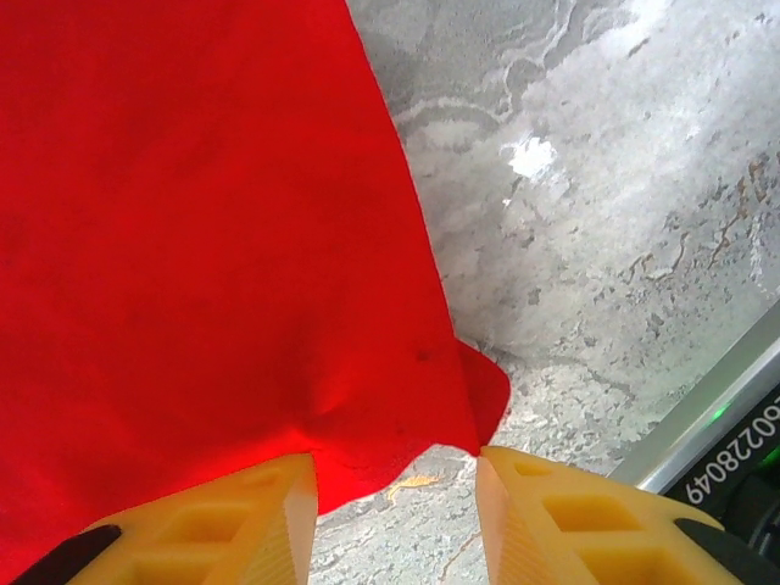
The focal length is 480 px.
**Question:** I need the distance between the fingertips and the red fabric near (223, 305). Round it. Spell it out.
**Answer:** Five centimetres

